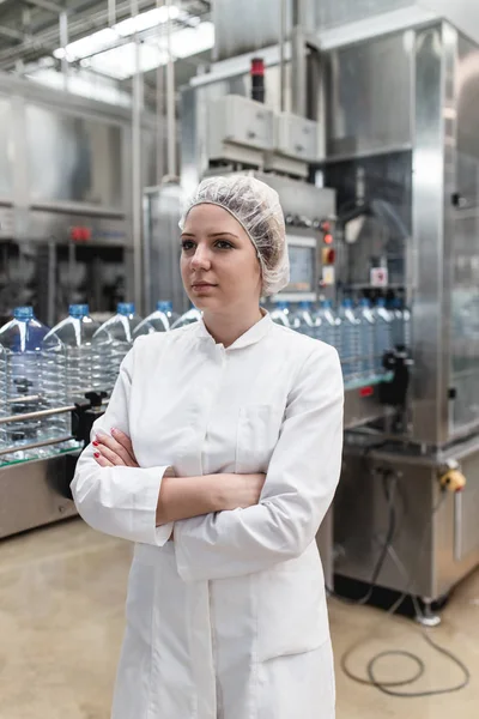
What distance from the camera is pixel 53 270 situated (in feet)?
11.4

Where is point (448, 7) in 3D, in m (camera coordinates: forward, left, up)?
(2.50, -0.79, 1.34)

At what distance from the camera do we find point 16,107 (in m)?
3.23

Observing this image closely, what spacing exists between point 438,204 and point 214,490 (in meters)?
1.81

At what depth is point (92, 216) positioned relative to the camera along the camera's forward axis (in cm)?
363

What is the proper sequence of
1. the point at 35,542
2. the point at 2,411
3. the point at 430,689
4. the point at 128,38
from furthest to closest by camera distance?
the point at 128,38 → the point at 35,542 → the point at 430,689 → the point at 2,411

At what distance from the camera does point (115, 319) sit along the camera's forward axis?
1928 millimetres

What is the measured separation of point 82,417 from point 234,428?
42 cm

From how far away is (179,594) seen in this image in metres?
1.16

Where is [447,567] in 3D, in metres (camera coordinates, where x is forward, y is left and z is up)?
(2.73, -0.86, -0.86)

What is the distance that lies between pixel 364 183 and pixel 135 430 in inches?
80.5

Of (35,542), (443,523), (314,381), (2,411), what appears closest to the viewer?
(314,381)

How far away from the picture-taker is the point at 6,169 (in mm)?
3227

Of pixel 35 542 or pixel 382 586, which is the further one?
pixel 35 542

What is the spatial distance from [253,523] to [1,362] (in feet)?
2.39

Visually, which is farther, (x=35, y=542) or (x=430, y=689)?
(x=35, y=542)

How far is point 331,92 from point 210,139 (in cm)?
76

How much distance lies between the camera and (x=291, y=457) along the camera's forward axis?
1.07 m

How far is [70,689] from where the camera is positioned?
2230 mm

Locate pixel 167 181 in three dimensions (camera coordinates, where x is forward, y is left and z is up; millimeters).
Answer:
(2912, 321, 787)

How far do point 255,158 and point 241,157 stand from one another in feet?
0.27

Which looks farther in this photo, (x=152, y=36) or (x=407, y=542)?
(x=152, y=36)

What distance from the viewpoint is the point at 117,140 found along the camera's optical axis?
3697 mm
